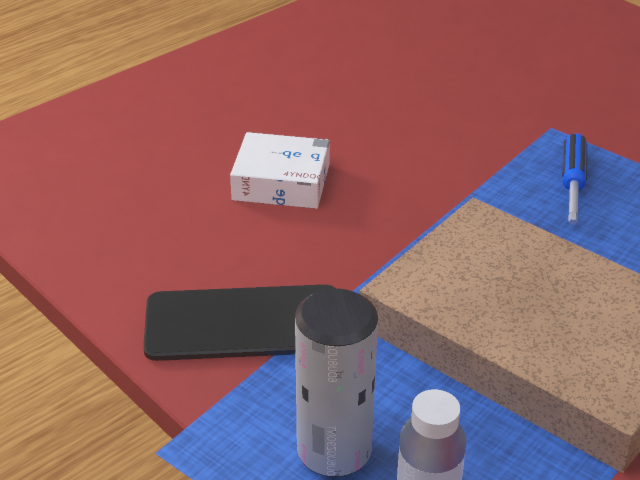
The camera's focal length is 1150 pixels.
Question: In terms of distance to the camera, which is greater: the phone at (223,322) or the can at (335,381)?
Answer: phone

Question: In terms of distance to the camera, which is greater: pixel (524,172) or pixel (333,374)?
Answer: pixel (524,172)

Question: In terms of distance to the camera, which is greater: pixel (11,327) or pixel (548,161)?
Answer: pixel (11,327)

Question: In terms of distance to the camera, which is greater: the screwdriver at (574,170) or pixel (122,409)?
Answer: pixel (122,409)

Question: In terms of distance to the camera, which is greater: pixel (563,345) or the box at (280,170)?
Answer: box at (280,170)

Question: For the log: distance between the box at (280,170) and the phone at (223,322)? I need it in inches. Digits only.
Answer: 7.3

